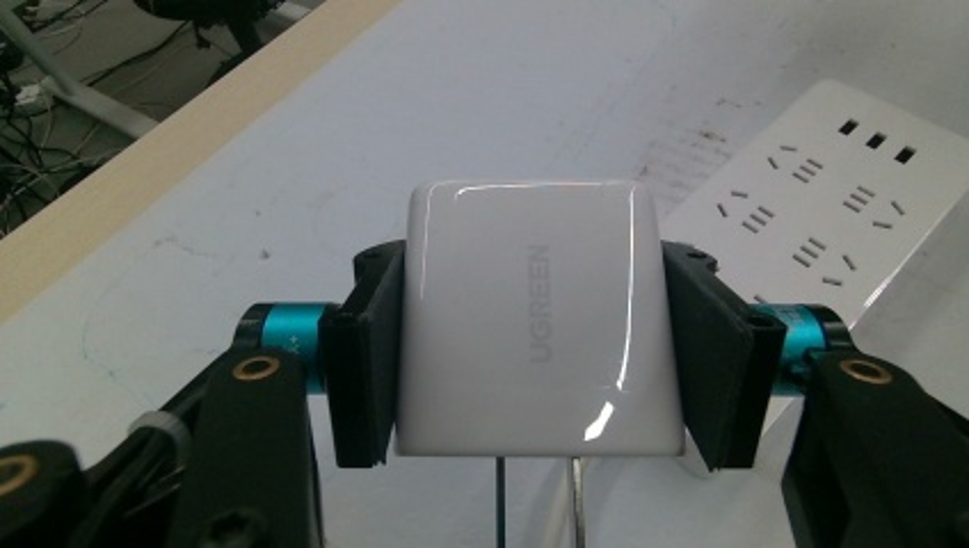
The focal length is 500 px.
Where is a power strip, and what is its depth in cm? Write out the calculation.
Location: (826, 206)
Opposite edges: (757, 139), (904, 265)
Size in the image = sqrt((904 - 757)^2 + (265 - 139)^2) = 194 px
Physical size ≈ 8.7 cm
Distance = focal length * physical size / size in the image = 500 * 8.7 / 194 = 22.4 cm
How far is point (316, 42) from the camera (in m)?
0.397
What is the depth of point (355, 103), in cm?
33.6
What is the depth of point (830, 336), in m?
0.072
